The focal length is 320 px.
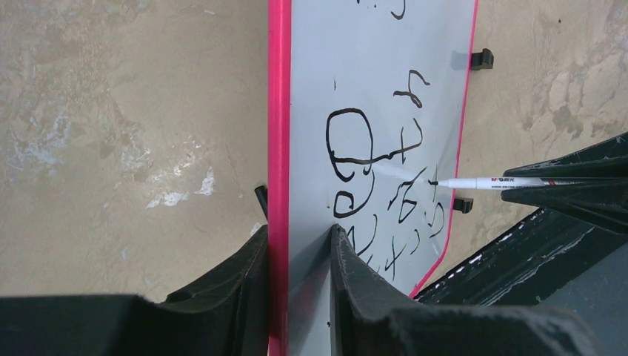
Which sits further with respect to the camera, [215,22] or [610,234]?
[610,234]

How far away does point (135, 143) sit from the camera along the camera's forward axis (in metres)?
0.297

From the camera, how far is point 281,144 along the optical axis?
0.112m

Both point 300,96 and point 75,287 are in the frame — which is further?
point 75,287

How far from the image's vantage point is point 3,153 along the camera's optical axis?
0.281 metres

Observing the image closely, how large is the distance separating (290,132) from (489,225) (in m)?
0.356

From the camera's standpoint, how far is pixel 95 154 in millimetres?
293

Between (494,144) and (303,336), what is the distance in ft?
1.073

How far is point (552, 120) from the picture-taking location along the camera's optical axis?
37.1cm

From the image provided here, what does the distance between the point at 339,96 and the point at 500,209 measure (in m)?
0.333

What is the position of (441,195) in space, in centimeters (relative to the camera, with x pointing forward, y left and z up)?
(30.1, -11.6, -1.4)

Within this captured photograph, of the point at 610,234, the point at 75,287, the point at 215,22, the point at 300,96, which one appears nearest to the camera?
the point at 300,96

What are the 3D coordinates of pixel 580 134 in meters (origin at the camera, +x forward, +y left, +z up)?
(0.381, -0.317, 0.056)

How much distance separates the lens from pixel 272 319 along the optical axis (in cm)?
12.4

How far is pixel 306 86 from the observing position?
4.69 inches

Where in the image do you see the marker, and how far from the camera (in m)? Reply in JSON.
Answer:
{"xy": [485, 183], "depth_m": 0.250}

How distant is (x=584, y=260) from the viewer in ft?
1.356

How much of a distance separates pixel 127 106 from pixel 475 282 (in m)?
0.432
